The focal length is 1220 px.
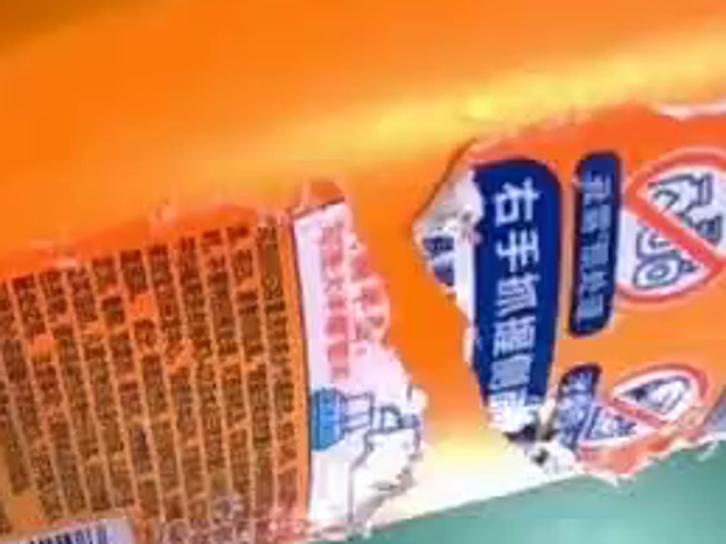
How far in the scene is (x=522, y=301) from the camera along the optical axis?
120 millimetres

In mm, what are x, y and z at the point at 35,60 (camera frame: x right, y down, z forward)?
(-27, -18, 101)

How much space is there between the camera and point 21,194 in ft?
0.326

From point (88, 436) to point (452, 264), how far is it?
0.037 meters

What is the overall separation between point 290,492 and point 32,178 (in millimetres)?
45

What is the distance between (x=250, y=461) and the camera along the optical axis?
4.74 inches

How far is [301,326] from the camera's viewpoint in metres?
0.113

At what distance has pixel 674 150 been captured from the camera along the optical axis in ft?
0.385

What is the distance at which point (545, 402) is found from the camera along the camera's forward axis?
0.128 m

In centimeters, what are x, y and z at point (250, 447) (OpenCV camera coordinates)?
(-1.1, 1.7, 11.9)

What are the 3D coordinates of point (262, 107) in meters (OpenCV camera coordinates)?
(-0.009, -0.014, 0.105)

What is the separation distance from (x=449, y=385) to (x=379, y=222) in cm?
2.1

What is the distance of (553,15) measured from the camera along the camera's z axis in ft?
0.368

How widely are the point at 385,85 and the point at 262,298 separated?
0.021 meters

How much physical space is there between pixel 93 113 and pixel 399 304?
0.033m

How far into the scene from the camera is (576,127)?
11.3cm

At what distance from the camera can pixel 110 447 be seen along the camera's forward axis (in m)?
0.113
